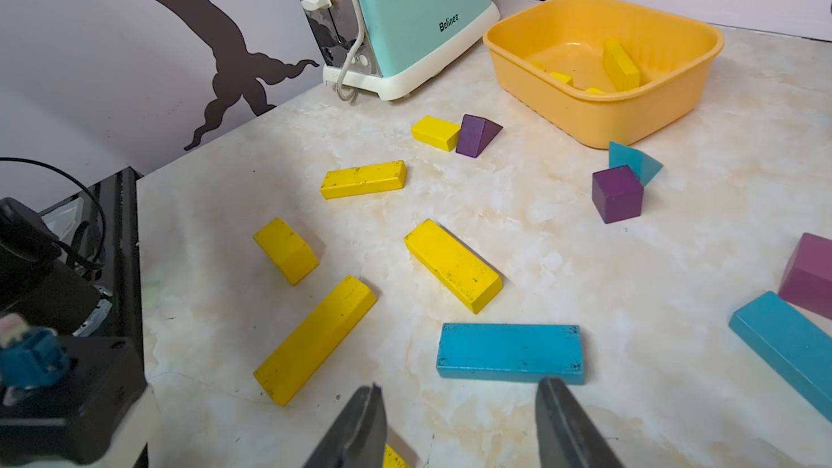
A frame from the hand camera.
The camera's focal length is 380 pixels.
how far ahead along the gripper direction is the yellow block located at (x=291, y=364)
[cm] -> approx. 12 centimetres
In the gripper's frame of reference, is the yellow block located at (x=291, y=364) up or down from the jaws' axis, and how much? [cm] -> 13 centimetres down
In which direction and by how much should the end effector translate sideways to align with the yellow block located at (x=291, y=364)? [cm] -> 12 centimetres left
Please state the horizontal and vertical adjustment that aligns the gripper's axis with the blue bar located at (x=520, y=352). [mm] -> 36 millimetres right, 103 millimetres down
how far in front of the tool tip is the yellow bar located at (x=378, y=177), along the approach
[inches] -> approx. 12 inches
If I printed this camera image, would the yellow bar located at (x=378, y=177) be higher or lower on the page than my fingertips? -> higher
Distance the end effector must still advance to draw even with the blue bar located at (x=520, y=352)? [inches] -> approx. 4 inches
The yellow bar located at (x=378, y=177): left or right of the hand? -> left
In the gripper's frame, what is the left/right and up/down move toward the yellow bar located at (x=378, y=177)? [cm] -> 9 centimetres left, 8 centimetres down
